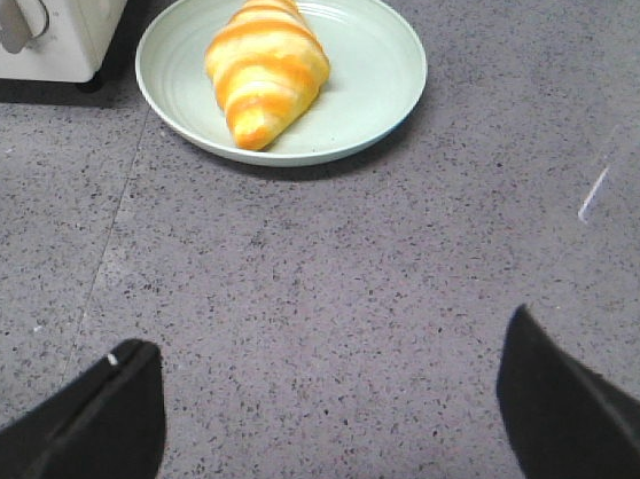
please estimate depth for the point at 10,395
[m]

0.270 m

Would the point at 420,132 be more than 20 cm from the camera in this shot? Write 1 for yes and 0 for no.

1

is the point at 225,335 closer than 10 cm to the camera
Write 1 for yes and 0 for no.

0

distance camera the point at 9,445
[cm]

7.7 cm

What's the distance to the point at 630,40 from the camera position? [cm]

45.8 cm

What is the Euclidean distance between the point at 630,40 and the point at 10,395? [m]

0.498 m

